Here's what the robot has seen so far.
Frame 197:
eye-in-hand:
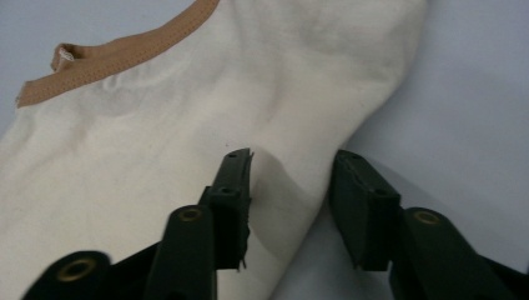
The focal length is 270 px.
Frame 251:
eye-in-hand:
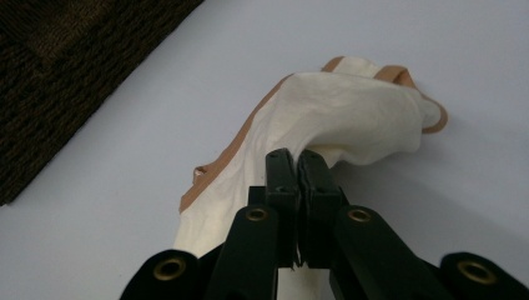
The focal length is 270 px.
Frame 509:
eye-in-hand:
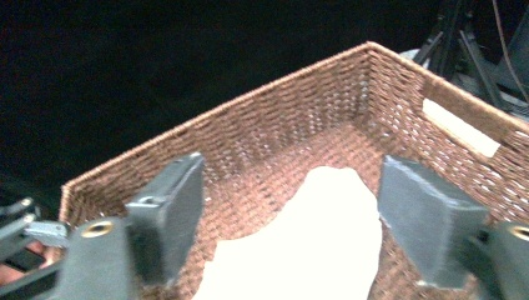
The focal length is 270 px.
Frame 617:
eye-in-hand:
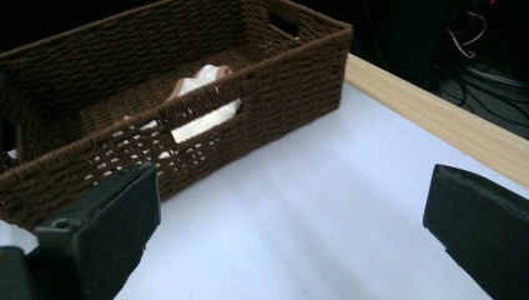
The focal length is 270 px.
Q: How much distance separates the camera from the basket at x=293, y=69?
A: 298 mm
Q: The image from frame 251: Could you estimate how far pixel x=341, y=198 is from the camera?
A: 76 mm
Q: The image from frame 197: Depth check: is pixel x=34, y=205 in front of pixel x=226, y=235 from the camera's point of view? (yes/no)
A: No
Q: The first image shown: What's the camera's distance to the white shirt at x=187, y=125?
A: 123 mm
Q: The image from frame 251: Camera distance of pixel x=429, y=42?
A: 220 mm
